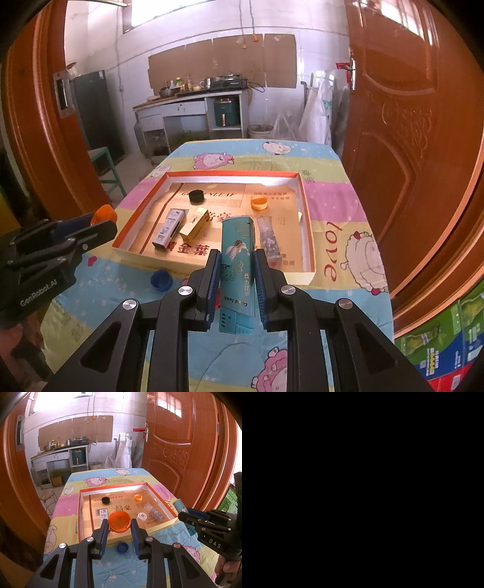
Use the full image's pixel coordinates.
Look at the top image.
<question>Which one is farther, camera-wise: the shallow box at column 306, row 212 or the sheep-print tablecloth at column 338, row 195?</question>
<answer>the sheep-print tablecloth</answer>
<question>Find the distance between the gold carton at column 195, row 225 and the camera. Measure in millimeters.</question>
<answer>288 millimeters</answer>
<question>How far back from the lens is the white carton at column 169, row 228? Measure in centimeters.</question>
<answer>29.4 centimeters</answer>
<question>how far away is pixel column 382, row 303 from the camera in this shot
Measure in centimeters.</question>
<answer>17.0 centimeters</answer>
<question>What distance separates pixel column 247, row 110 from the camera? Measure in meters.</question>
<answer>1.782 meters</answer>
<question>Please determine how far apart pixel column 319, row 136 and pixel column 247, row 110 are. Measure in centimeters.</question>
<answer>87.9 centimeters</answer>
